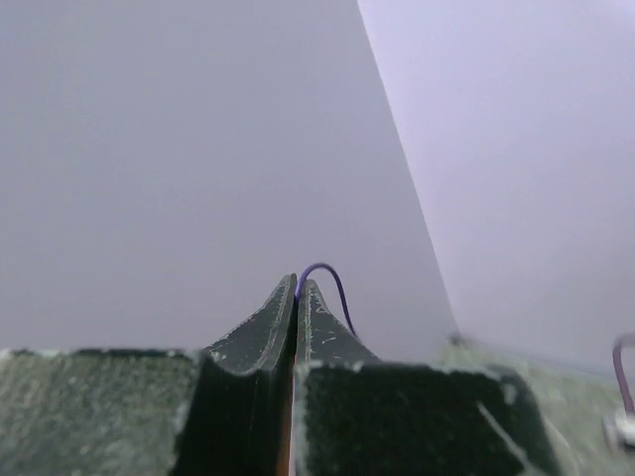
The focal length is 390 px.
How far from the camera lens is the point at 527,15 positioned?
606 millimetres

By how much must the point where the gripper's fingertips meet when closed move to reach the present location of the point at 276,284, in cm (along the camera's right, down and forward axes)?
(-6.7, 6.2, 56.3)

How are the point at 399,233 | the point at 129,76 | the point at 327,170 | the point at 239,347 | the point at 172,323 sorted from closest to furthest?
1. the point at 239,347
2. the point at 129,76
3. the point at 172,323
4. the point at 327,170
5. the point at 399,233

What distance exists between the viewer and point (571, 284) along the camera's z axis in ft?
2.52

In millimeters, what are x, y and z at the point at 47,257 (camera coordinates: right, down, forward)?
(-338, 21, 483)

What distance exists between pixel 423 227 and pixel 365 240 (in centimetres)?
19.1

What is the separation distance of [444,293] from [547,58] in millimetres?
592

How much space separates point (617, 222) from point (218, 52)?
715 millimetres

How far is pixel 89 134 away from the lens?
491mm

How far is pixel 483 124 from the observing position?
73.8 centimetres

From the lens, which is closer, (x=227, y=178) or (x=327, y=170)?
(x=227, y=178)

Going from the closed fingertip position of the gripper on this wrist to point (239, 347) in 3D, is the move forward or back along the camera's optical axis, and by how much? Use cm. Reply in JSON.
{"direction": "back", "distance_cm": 6.9}

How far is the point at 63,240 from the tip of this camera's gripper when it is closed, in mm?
467

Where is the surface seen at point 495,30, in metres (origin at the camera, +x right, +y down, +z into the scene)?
(0.303, -0.355, 0.648)

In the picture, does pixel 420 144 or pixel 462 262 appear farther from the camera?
pixel 462 262

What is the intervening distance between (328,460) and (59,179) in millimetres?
557

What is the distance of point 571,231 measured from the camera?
28.31 inches

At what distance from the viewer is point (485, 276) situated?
2.986 feet

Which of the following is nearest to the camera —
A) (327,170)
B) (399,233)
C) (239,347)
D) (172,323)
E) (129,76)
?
(239,347)

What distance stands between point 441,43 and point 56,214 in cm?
69.6

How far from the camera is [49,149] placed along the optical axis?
1.525 ft

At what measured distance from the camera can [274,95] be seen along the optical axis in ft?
2.19

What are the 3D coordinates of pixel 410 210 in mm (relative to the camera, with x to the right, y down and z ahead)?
(222, -70, 916)

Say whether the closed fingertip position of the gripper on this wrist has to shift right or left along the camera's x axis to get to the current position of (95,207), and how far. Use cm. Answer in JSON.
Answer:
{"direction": "left", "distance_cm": 28.6}

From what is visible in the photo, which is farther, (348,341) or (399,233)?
(399,233)

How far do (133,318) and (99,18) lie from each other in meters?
0.40

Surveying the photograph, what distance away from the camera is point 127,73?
1.664ft
